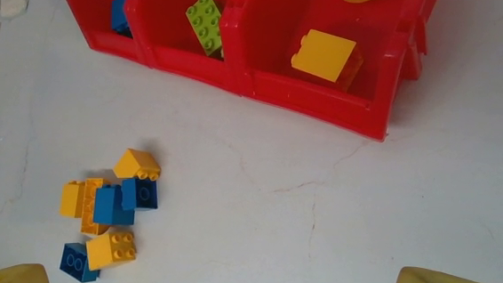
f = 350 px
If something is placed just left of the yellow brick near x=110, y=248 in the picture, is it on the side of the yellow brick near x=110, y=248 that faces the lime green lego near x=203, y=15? No
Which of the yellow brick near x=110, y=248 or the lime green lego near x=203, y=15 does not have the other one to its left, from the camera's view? The yellow brick
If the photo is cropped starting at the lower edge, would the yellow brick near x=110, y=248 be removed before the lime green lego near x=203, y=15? Yes
